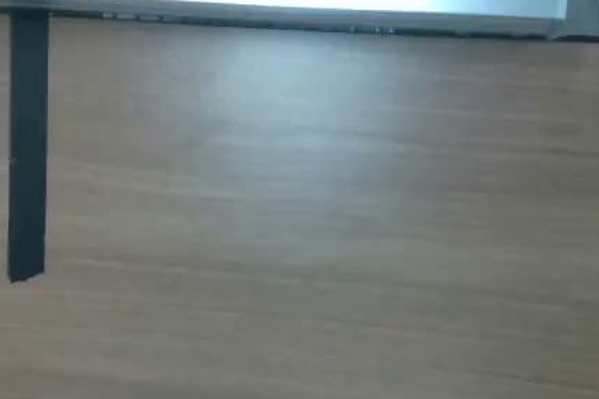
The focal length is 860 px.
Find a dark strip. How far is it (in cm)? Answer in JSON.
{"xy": [28, 47], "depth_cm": 50.5}
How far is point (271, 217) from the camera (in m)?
0.493
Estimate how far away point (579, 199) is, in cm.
46.2
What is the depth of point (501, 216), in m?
0.471
